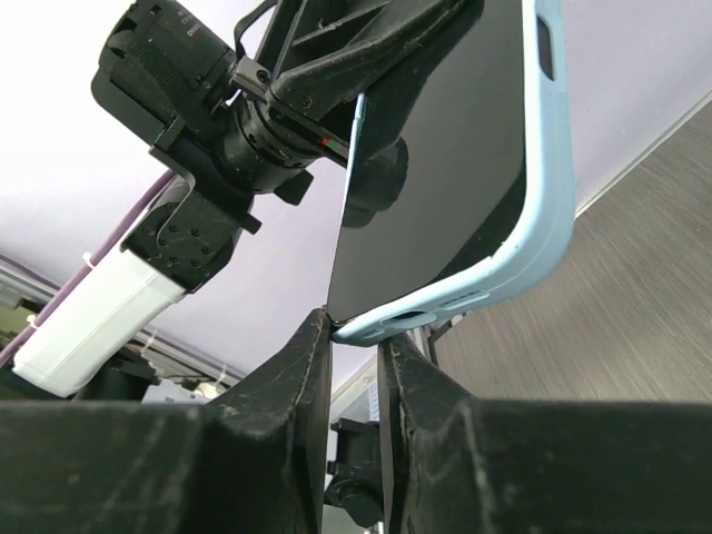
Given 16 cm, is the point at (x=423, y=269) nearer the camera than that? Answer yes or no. yes
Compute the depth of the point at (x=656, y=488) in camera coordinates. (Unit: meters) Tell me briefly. The depth of the point at (x=656, y=488) is 0.030 m.
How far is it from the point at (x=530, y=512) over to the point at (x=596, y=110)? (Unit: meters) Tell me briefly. A string stretched from the point at (x=530, y=512) to the point at (x=596, y=110) would measure 0.698 m.
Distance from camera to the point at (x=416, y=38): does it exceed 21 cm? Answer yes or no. no
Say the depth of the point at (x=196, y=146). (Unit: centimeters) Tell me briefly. The point at (x=196, y=146) sits 28.6 cm from the camera.
